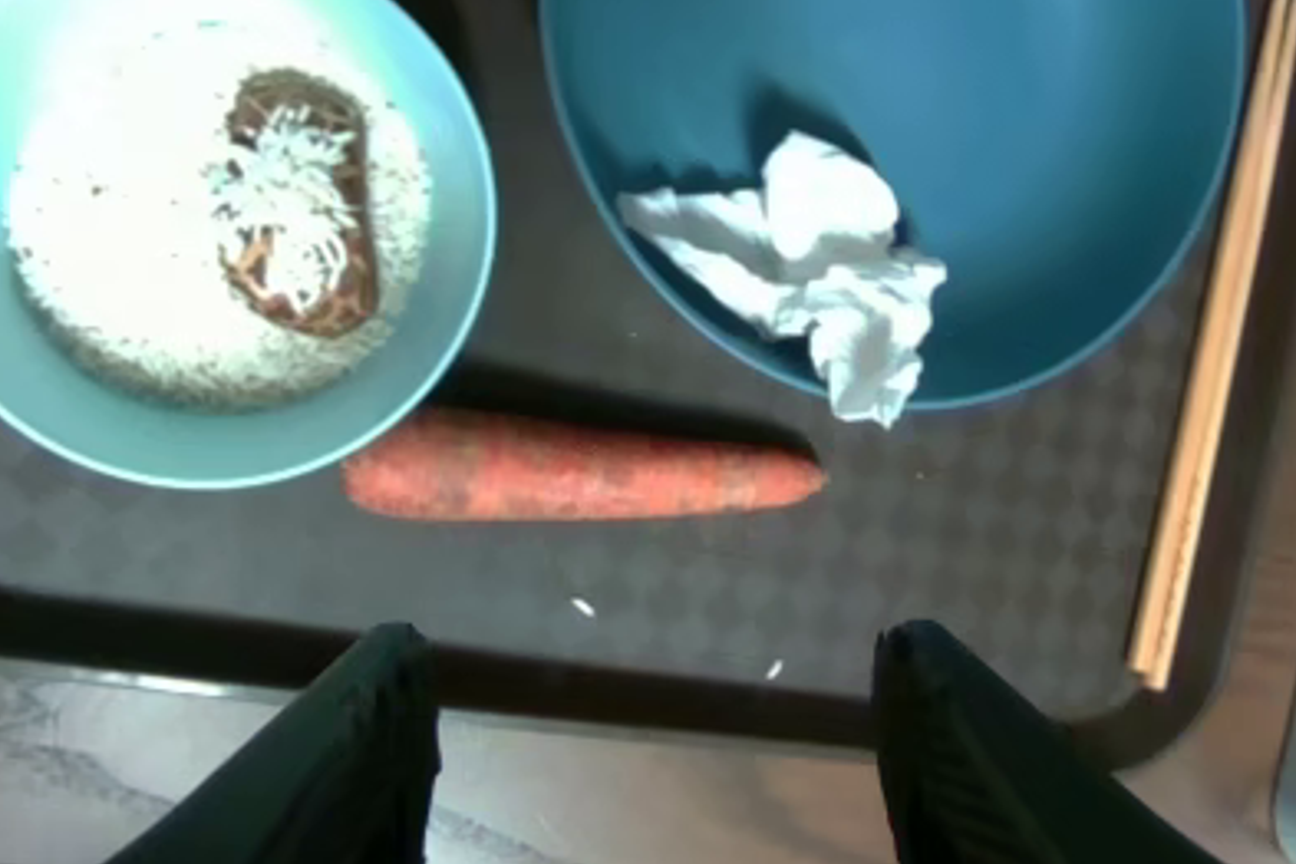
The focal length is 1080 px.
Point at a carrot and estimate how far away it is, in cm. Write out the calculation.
Position in the image: (469, 466)
Edge pixels: (583, 430), (583, 519)
Span in pixels = 519 - 430 = 89 px
Physical span ≈ 2.3 cm
Depth = focal length * physical span / span in pixels = 1080 * 2.3 / 89 = 27.9 cm
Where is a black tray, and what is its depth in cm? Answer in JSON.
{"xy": [690, 624], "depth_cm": 31.4}
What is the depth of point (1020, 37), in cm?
33.0
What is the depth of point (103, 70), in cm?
25.1
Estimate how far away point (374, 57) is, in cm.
25.7
